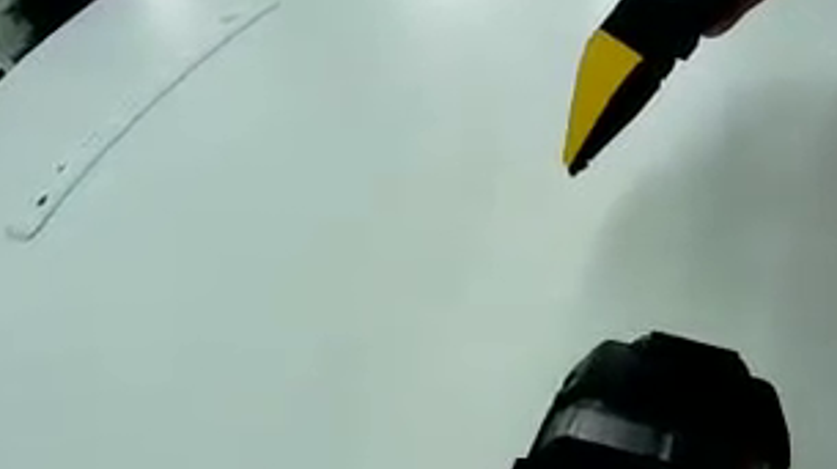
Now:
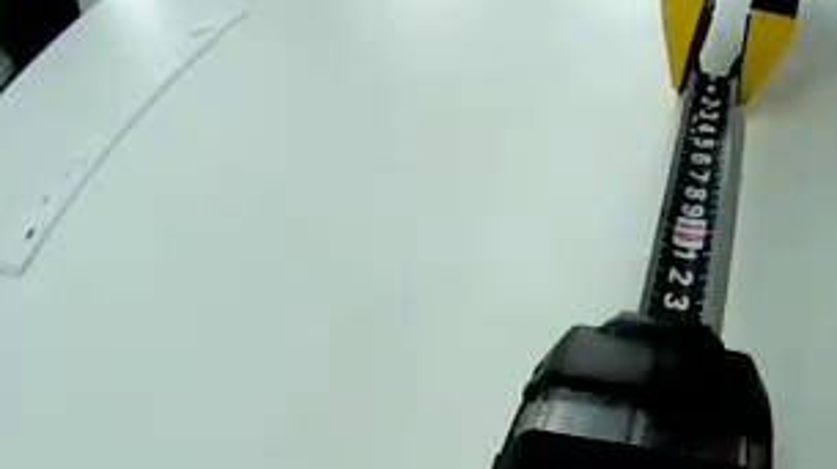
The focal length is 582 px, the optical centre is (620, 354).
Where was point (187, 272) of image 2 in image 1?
[200, 255]
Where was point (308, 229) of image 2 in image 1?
[327, 223]
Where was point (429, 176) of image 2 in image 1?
[451, 183]
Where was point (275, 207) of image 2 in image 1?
[294, 198]
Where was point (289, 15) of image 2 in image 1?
[317, 11]
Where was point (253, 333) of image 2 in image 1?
[264, 320]
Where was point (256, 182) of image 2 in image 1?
[276, 172]
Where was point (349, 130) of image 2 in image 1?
[373, 130]
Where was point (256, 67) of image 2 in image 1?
[282, 59]
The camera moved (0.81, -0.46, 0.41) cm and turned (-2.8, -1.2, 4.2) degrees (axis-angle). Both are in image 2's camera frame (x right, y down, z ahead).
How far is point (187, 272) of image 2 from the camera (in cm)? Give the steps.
Same point in image 1: (200, 255)
Lens distortion: too large to triangulate
Estimated depth ~ 21.8 cm
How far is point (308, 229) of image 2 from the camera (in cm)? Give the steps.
Same point in image 1: (327, 223)
Lens distortion: too large to triangulate
Estimated depth ~ 22.9 cm
